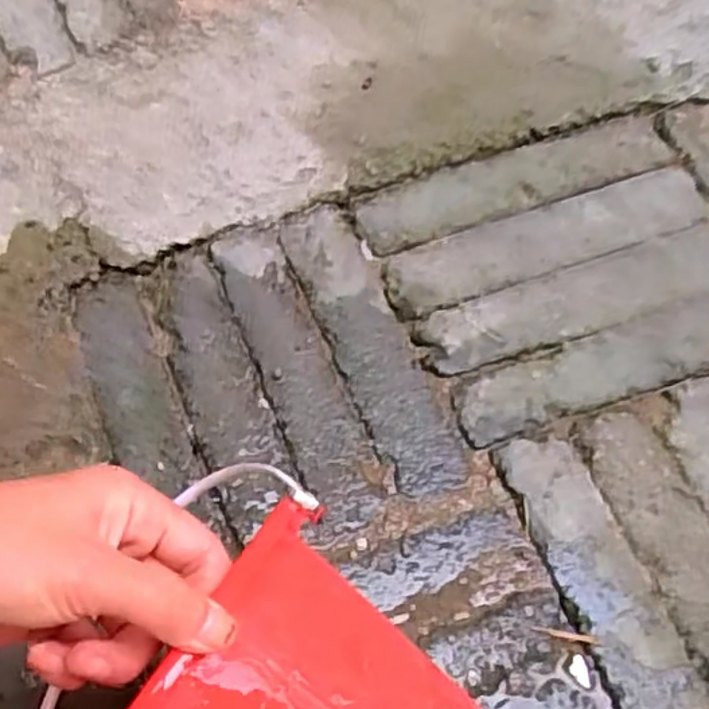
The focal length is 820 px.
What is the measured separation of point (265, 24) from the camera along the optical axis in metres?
0.707

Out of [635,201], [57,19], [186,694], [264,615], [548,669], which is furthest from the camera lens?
[57,19]

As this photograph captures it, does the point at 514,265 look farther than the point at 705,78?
No

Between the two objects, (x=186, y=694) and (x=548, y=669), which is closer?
(x=186, y=694)

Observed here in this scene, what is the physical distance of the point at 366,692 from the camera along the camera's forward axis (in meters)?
0.305

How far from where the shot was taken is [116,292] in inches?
22.94

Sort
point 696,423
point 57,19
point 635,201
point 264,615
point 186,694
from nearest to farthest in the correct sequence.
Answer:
1. point 186,694
2. point 264,615
3. point 696,423
4. point 635,201
5. point 57,19

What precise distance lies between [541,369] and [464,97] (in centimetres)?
22.9

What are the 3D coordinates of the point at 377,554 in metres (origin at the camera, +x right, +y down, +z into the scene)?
(0.014, 0.123, 0.493)

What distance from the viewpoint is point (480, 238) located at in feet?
1.998

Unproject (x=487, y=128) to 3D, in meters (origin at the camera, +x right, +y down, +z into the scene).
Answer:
(0.099, -0.168, 0.647)

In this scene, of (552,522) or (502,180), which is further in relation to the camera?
(502,180)

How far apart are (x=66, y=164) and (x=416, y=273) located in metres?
0.284

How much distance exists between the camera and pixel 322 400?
1.787 ft

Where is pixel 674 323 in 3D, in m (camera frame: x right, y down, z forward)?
(0.217, -0.019, 0.582)

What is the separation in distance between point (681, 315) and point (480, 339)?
0.450 feet

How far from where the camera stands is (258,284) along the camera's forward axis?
0.584 metres

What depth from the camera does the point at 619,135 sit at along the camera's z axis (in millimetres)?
655

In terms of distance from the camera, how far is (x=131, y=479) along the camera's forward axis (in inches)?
11.39

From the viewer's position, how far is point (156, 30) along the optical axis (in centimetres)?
69.5

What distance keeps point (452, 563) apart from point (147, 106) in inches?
16.88

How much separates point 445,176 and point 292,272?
0.468ft

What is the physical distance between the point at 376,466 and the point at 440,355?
0.094 m
